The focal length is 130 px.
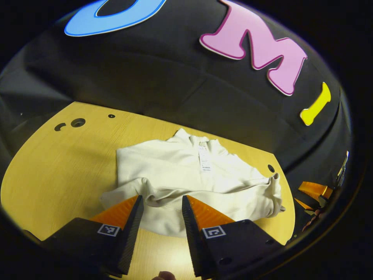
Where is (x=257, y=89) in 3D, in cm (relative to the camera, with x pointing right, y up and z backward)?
(22.2, 16.9, -30.4)

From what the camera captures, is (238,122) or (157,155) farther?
(238,122)

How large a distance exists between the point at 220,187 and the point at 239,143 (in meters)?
0.301

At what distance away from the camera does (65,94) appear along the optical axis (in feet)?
1.005

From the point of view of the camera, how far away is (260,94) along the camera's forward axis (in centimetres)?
31.3

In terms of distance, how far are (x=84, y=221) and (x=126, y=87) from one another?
15.60 inches

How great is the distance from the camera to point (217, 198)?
25.1 cm

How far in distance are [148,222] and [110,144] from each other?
0.257 meters

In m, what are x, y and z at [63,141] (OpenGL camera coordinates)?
(-0.361, -0.004, -0.235)

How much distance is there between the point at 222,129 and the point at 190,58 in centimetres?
31.7

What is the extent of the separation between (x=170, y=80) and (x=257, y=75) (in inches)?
9.86

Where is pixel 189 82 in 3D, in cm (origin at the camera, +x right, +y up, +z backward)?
(1.4, 17.7, -30.6)

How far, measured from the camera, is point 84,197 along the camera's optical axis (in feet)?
0.543

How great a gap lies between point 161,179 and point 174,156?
90mm

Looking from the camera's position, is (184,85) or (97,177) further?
(184,85)

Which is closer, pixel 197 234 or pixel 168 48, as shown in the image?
pixel 197 234

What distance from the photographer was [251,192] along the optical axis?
31.5 centimetres

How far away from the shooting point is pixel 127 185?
222mm

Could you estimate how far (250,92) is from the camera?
319 mm

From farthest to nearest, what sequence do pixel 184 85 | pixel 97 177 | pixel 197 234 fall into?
pixel 184 85 > pixel 97 177 > pixel 197 234

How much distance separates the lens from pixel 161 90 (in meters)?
0.335

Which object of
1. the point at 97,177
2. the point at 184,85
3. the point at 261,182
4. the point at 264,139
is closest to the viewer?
the point at 97,177

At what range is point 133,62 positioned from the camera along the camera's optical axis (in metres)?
0.242
